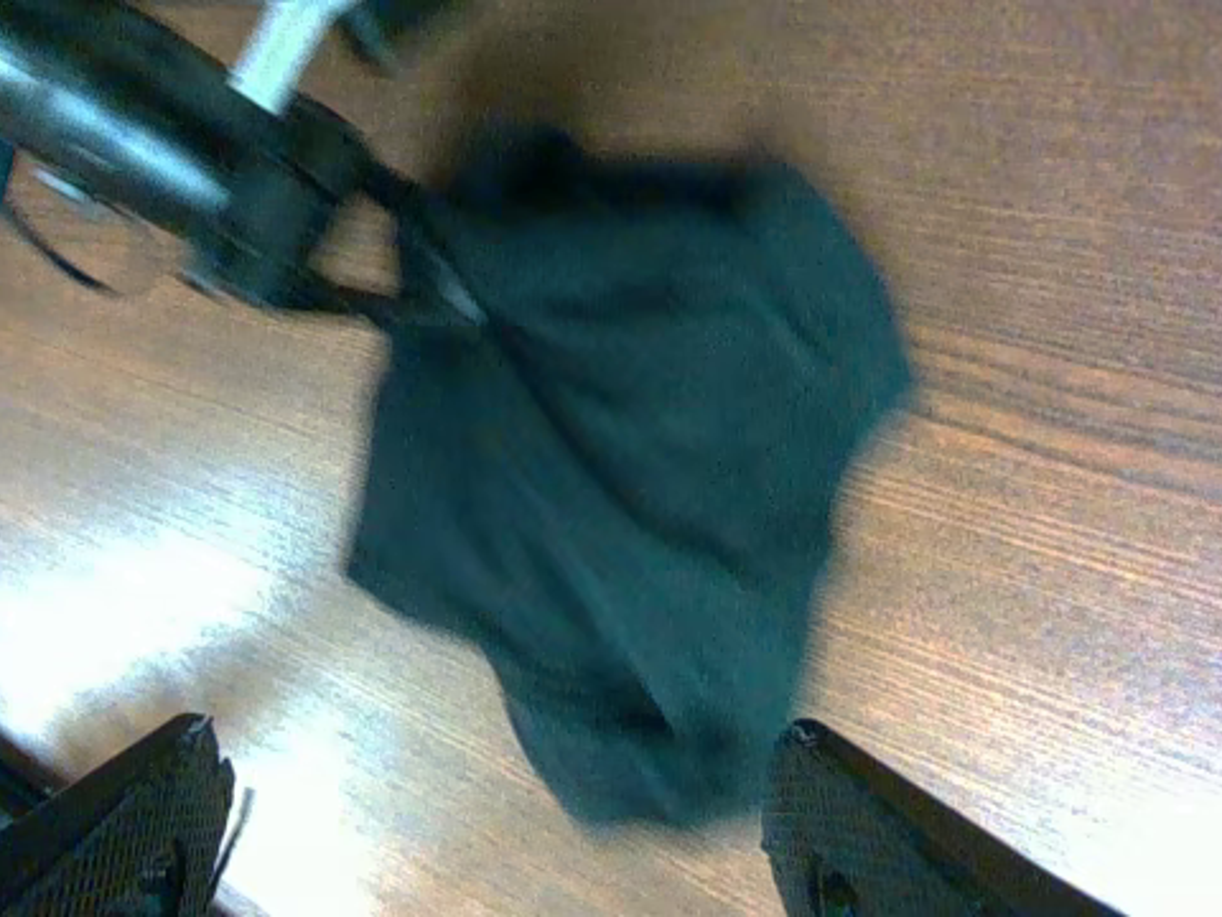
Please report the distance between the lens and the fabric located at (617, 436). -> 30.7 centimetres
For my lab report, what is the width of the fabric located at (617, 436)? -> 18.8 centimetres
